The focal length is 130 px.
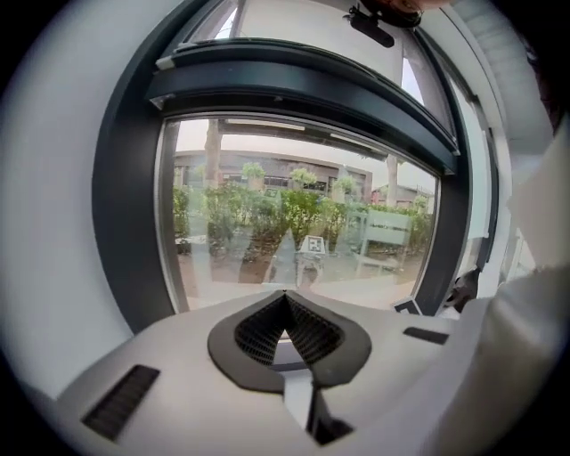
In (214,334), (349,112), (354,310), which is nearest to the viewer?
(214,334)

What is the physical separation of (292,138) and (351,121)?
0.13m

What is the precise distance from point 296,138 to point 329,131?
0.250 feet

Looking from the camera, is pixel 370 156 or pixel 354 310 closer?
pixel 354 310

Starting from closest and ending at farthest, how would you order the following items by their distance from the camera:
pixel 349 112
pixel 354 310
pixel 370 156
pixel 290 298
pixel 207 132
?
pixel 354 310
pixel 290 298
pixel 349 112
pixel 207 132
pixel 370 156

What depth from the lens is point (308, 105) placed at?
0.18m

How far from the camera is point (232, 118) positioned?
22.4 cm

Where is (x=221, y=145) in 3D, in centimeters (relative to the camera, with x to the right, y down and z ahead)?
(-13.8, -17.8, 25.2)

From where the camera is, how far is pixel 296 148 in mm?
277

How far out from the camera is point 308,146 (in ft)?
0.91

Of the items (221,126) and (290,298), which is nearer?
(290,298)

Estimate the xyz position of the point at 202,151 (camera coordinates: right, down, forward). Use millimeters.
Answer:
(-179, -165, 246)

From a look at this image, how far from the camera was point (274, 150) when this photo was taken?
0.907 ft

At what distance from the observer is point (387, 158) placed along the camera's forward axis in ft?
0.96

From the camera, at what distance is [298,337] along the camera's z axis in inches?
3.26

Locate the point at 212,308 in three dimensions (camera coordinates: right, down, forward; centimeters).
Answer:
(-4.6, 5.2, 7.2)

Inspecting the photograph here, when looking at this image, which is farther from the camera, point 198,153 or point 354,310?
point 198,153

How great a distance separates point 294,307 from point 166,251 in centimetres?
34.4

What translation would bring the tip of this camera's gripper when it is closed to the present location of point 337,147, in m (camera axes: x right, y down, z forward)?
(0.119, -0.242, 0.170)

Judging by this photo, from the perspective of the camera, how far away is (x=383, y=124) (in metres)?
0.19

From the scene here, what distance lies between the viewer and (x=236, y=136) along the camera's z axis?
9.94 inches

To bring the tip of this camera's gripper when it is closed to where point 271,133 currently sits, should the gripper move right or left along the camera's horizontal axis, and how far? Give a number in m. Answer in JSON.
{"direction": "left", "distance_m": 0.037}

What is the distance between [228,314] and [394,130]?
38.2 cm

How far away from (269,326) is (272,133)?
32.9 centimetres

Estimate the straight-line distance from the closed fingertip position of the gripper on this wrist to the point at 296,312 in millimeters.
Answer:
25

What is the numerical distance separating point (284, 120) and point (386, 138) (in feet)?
0.76

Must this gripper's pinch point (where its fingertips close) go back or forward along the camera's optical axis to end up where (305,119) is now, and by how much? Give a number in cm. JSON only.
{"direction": "forward", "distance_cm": 11.3}
